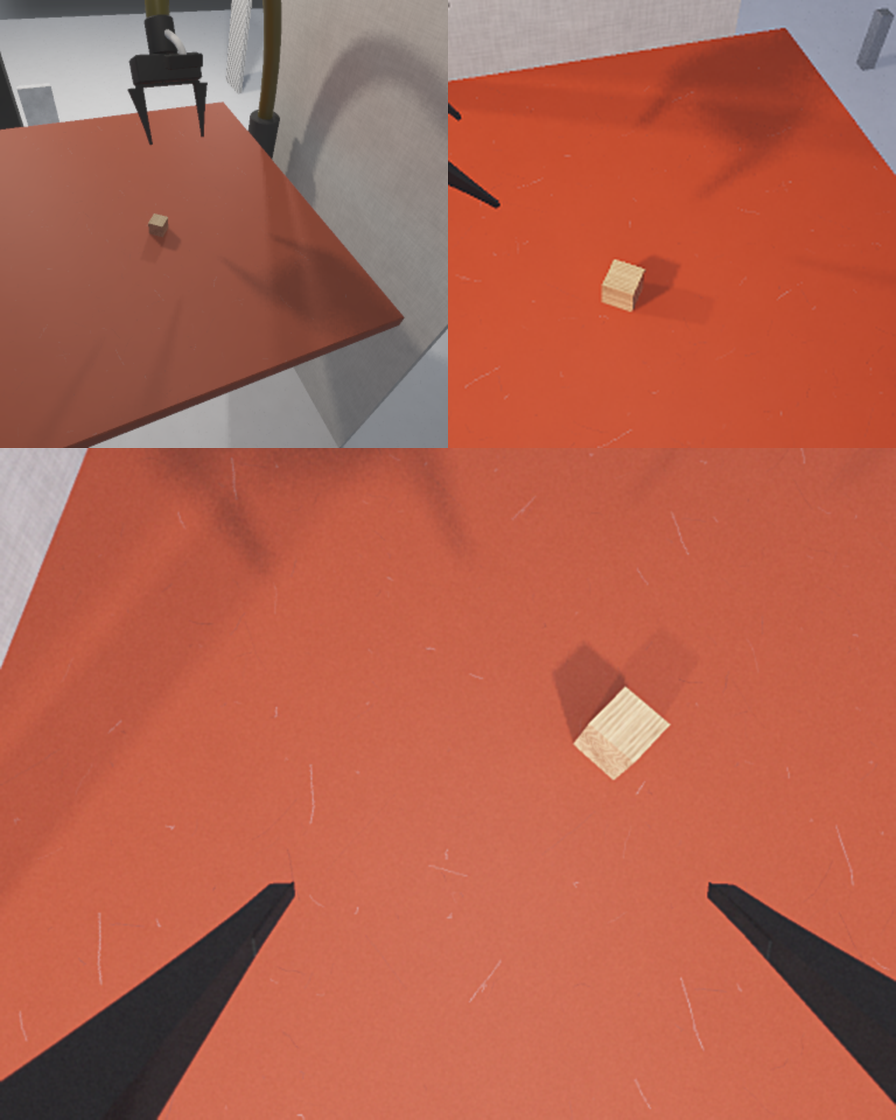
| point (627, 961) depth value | 27.0 cm |
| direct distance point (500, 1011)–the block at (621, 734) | 15.3 cm |
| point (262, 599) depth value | 32.1 cm |
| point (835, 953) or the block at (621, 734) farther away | The block at (621, 734) |
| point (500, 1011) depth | 26.0 cm |
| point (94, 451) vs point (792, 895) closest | Point (792, 895) |
